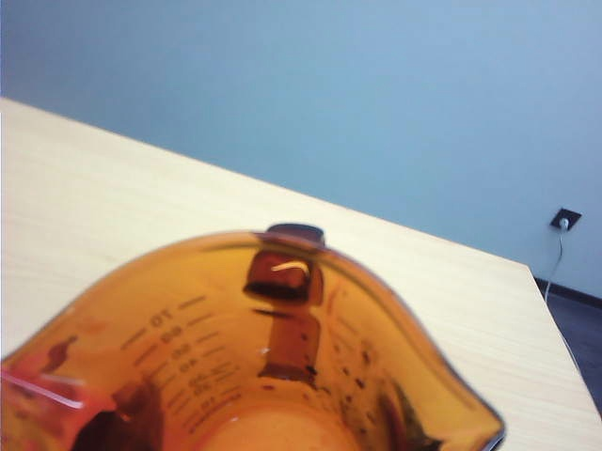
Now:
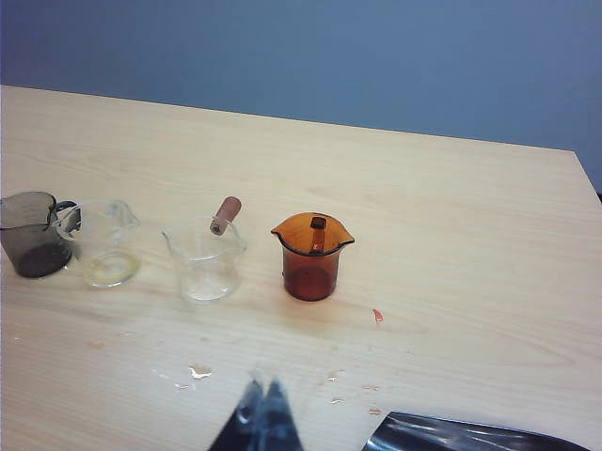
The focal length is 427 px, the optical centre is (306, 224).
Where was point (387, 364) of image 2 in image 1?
out of view
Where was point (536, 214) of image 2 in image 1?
[501, 363]
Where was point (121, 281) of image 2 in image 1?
out of view
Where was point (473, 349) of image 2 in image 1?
out of view
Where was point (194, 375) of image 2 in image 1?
out of view
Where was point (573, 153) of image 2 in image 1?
[527, 269]
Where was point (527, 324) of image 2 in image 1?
out of view
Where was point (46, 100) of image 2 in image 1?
out of view
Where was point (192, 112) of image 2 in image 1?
[58, 126]
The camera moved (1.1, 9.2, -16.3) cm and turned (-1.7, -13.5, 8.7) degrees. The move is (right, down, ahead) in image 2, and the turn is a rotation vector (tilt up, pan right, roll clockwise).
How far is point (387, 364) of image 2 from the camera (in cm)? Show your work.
Same point in image 1: out of view, so can't triangulate
Depth ≈ 34.0 cm
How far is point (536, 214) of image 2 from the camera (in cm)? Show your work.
Same point in image 1: (501, 363)
Lens distortion: small
With the camera's turn undone = (501, 363) rotated by (1.7, 13.5, -8.7) degrees = (660, 326)
Disparity in x = 660 − 536 = 124 px
Pixels from centre = 660 − 306 = 354 px
Depth = (focal length × move right − pixels from centre × move ahead) / disparity = (427 × 1.1 − 354 × (-16.3)) / 124 = (469.7 − (-5770.2)) / 124 = 6239.9 / 124 = 50.3 cm
